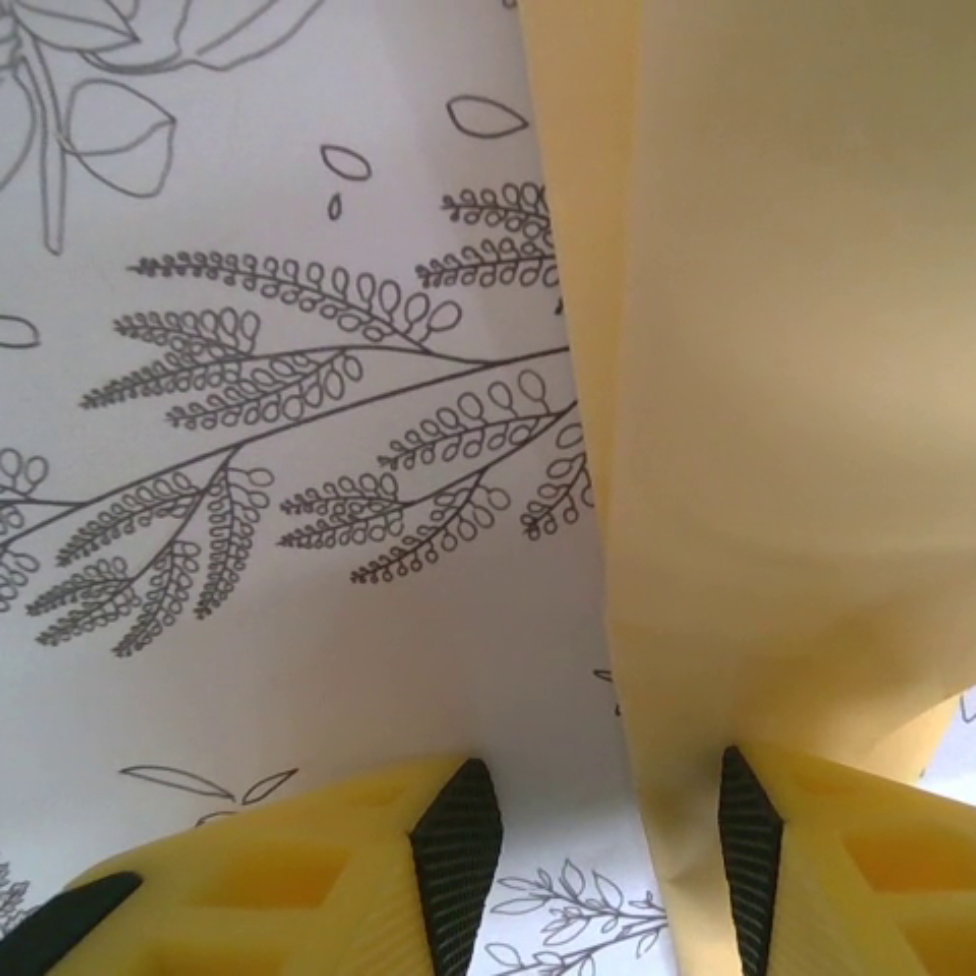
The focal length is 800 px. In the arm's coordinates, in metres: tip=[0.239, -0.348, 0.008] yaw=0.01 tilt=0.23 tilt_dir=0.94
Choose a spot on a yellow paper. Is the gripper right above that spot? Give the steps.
Yellow paper: at (918, 405)
Spot straight below the gripper: (599, 779)
Gap right in the image ≈ 0.033 m
Gap up in the image ≈ 0.044 m
Image right, in the arm's axes = (cos(yaw), sin(yaw)) = (cos(0.01), sin(0.01)) = (1.000, 0.010)
Image up, in the arm's axes = (-sin(yaw), cos(yaw)) = (-0.010, 1.000)
Move = gap right × image right + gap up × image up = 0.033 × (1.000, 0.010) + 0.044 × (-0.010, 1.000) = (0.033, 0.044) m
Target = tip + move = (0.239, -0.348) + (0.033, 0.044) = (0.272, -0.304) m
Length of the move = √(0.033² + 0.044²) = 0.055 m
Lined up (within 0.02 m)? 0.055 ≥ 0.02, so no
